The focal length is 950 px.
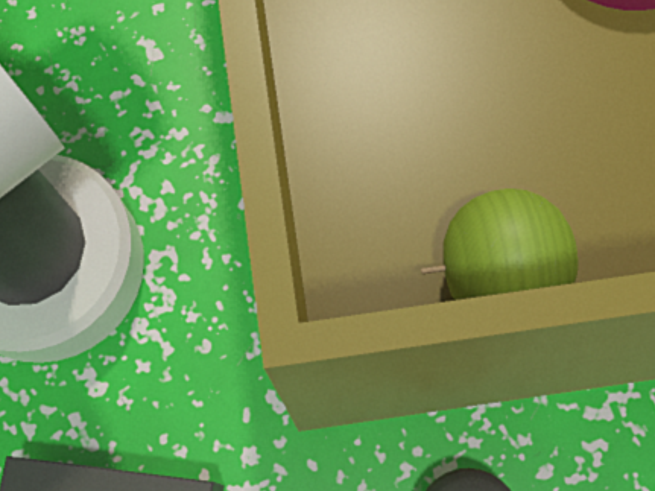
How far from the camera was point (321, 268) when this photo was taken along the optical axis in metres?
0.44

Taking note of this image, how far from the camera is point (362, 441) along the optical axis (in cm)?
42.0

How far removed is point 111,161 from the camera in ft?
1.51

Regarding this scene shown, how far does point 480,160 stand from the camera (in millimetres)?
454

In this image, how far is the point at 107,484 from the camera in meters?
0.38

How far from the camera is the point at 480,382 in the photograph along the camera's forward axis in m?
0.35

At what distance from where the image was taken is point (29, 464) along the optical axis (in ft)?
1.27

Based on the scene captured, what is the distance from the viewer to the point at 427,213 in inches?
17.59

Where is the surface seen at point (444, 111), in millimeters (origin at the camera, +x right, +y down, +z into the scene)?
(57, -65, 462)

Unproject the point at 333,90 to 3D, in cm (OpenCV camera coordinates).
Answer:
(0.3, -7.6, 46.6)

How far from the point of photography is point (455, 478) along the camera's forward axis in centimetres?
38.2
